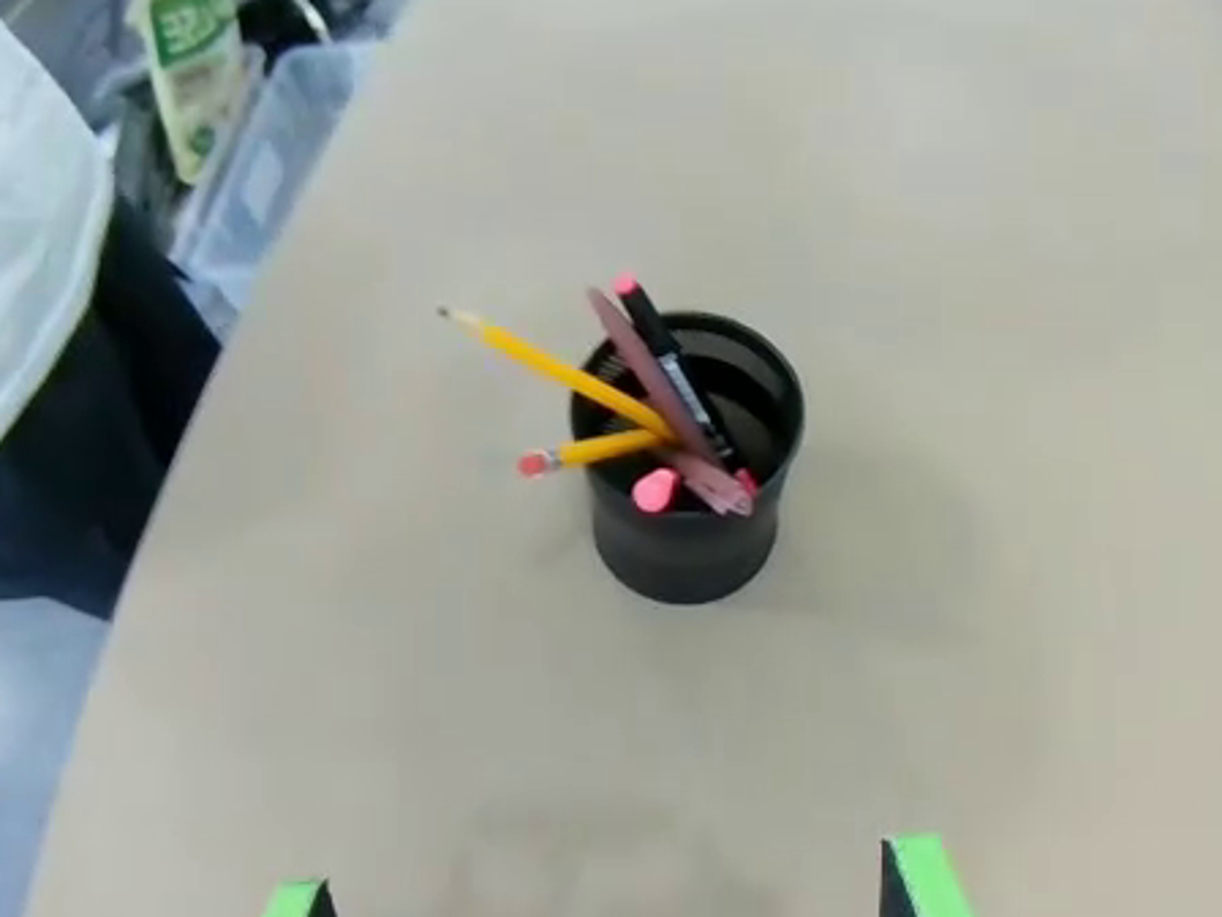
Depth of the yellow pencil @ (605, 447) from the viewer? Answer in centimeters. about 33.4 cm
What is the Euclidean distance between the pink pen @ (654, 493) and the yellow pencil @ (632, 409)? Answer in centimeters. about 4.7 cm
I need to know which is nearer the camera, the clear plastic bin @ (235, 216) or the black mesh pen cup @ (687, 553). the black mesh pen cup
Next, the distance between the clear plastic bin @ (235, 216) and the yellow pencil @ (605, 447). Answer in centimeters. about 140.5 cm
